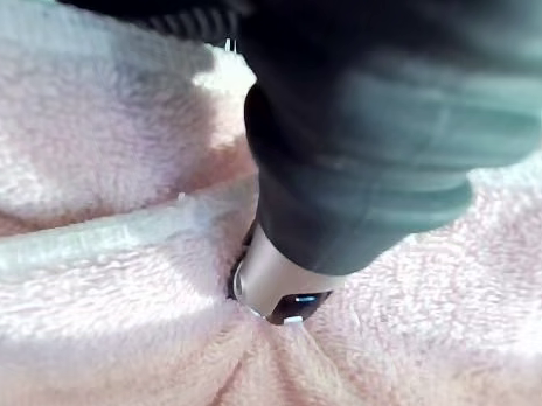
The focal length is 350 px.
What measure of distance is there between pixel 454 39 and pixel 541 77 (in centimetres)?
1.4

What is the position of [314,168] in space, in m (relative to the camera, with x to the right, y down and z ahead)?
(0.011, -0.009, 0.090)

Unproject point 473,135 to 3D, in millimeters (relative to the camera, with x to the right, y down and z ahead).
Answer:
(38, -12, 68)

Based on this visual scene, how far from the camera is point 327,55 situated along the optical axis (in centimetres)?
7.2

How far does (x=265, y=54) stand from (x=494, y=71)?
0.157 feet

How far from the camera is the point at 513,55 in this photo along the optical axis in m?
0.049

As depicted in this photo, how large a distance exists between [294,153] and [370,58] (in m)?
0.031

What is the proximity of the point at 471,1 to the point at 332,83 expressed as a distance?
32 millimetres

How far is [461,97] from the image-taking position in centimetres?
5.9

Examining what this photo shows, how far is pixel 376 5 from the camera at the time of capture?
0.200 ft

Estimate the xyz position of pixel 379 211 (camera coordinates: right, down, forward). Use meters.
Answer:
(0.028, 0.002, 0.093)

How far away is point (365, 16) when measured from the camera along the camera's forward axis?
0.064m

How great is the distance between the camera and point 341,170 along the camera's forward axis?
0.290 ft

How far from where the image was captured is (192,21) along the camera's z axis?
13.6cm

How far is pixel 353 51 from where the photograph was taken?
0.225 ft

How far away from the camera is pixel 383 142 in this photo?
3.13 inches
